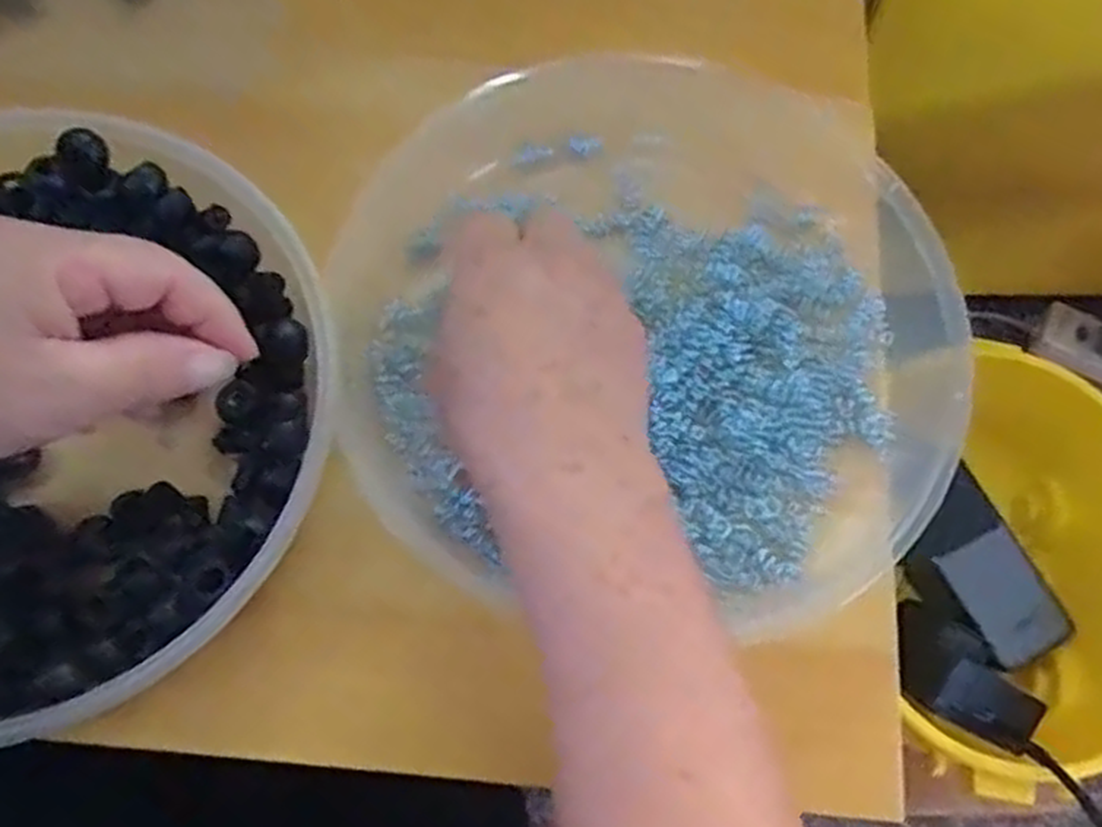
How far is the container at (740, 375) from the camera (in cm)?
36.6
